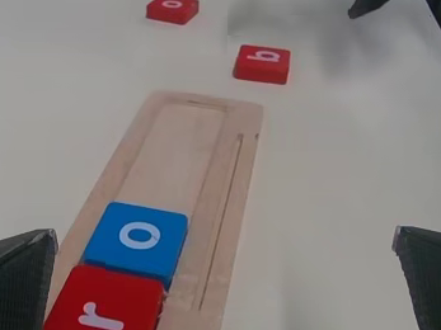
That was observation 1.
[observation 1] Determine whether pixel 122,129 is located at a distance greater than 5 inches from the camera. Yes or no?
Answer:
yes
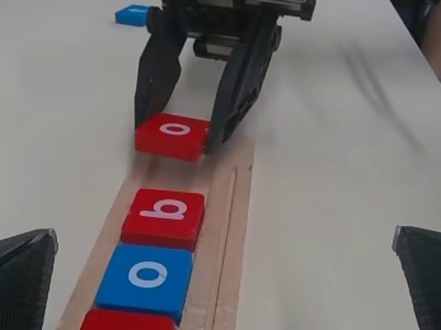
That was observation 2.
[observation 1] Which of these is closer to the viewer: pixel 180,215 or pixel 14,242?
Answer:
pixel 14,242
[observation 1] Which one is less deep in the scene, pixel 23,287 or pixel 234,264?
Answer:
pixel 23,287
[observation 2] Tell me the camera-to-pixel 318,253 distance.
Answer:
about 7.8 inches
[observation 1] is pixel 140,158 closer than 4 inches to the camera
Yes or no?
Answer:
no
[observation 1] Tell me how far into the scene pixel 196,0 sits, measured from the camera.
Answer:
about 14.3 inches
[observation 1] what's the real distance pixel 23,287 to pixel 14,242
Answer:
about 0.4 inches
